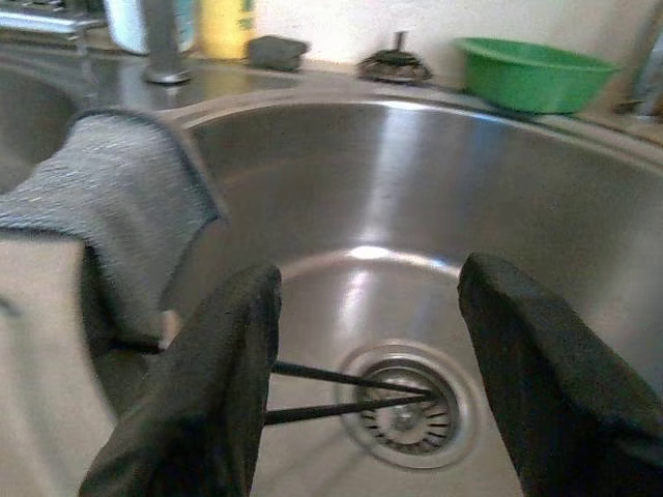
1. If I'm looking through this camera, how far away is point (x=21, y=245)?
Somewhere near 6.0 inches.
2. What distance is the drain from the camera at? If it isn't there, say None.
Looks like 14.3 inches.
